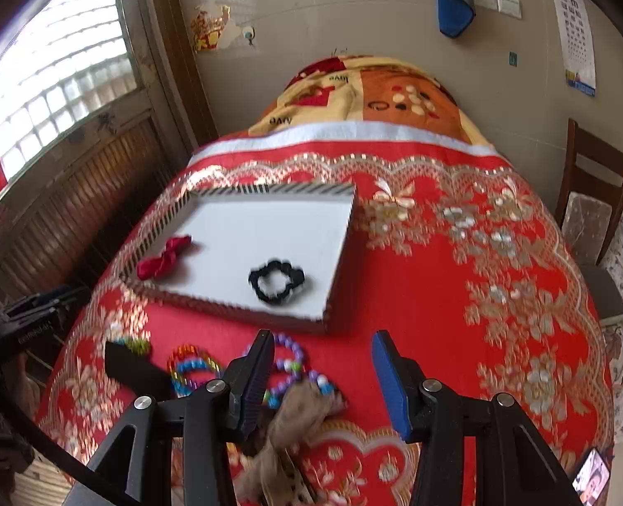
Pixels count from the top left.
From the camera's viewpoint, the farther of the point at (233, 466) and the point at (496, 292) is the point at (496, 292).
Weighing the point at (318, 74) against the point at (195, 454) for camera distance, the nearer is the point at (195, 454).
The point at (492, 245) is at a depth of 29.0 centimetres.
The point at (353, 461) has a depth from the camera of 15.4 centimetres.
